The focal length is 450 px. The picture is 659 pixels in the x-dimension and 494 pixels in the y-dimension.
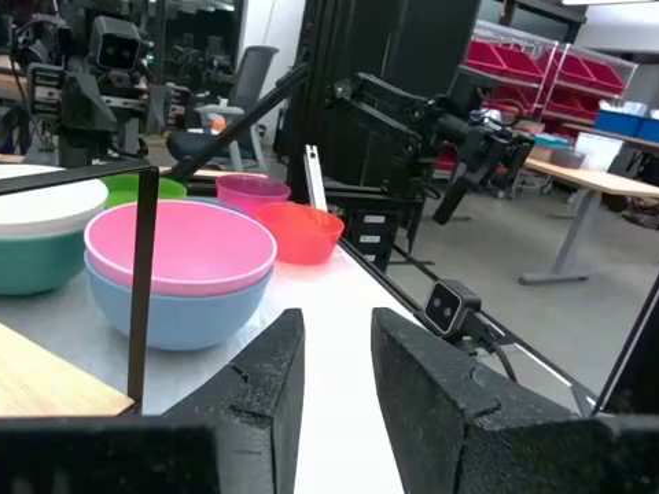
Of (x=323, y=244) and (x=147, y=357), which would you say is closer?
(x=147, y=357)

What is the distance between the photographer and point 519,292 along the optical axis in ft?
8.750

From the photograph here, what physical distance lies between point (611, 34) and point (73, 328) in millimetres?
5331

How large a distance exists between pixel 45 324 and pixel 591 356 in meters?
2.333

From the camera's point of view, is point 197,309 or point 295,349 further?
point 197,309

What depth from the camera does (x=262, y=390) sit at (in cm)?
6.5

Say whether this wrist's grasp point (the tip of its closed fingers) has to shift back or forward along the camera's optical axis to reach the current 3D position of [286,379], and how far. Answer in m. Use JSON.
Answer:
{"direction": "back", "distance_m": 0.040}

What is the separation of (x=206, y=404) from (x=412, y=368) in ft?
0.120

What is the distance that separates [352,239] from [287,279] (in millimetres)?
322

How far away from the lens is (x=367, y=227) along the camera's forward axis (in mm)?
861

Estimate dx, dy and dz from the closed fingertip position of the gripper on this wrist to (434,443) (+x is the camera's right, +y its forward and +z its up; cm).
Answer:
(1.5, -3.9, -1.1)

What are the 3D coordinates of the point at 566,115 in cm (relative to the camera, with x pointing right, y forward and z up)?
(212.3, 416.0, 118.3)

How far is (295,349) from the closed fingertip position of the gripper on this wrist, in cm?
2.9

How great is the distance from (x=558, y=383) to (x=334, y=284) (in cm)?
27.8

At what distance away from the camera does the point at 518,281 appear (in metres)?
2.830

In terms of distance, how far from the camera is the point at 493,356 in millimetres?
463

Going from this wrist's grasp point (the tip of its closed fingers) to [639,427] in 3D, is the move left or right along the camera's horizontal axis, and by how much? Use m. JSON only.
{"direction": "right", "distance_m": 0.023}

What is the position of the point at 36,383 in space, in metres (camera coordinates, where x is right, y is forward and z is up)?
(-0.162, 0.231, -0.076)

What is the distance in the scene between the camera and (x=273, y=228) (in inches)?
22.62

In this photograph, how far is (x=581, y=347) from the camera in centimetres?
218.7

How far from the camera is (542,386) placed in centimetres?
47.4

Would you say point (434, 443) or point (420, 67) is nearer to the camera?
point (434, 443)

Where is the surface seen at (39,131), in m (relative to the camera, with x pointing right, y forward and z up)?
(-0.430, 0.623, 0.172)

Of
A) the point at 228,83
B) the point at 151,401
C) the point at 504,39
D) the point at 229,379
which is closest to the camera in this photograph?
the point at 229,379

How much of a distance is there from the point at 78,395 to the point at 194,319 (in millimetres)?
99

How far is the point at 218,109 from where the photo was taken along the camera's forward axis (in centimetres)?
237.7

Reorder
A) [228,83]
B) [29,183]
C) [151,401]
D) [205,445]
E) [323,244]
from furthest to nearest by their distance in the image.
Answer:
[228,83] > [323,244] > [151,401] > [29,183] > [205,445]
